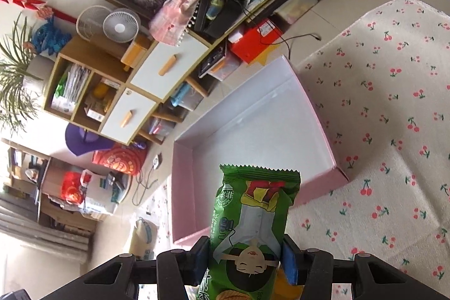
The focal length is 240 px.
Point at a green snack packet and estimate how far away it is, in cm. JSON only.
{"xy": [255, 199], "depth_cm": 12.4}
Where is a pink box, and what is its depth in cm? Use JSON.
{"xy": [265, 123], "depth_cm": 33.8}
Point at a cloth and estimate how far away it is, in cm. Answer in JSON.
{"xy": [402, 89], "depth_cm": 20.8}
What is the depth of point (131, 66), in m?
0.893
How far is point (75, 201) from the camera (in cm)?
152.2
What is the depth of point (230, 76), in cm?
107.3
